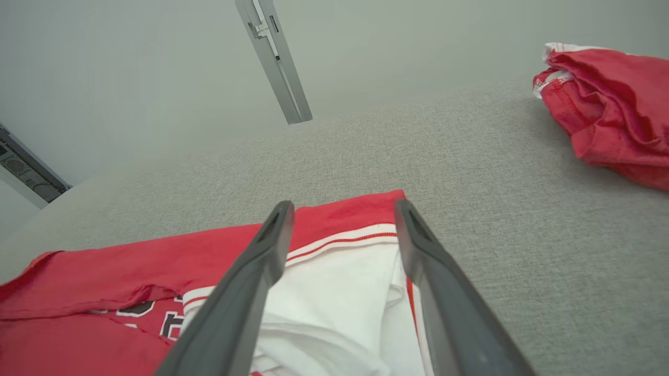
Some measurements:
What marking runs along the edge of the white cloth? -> A thin red stripe runs along its edge.
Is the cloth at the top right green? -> No, it's mostly red.
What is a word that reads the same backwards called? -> It is called a palindrome.
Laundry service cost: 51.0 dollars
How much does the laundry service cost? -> The laundry service costs 51.0 dollars.
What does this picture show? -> Two gripper fingers reach toward red and white fabric items lying on a grey surface.
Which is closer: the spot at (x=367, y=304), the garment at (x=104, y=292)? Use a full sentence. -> Of the spot at (x=367, y=304) and the garment at (x=104, y=292), the lower depth value goes to the spot at (x=367, y=304).
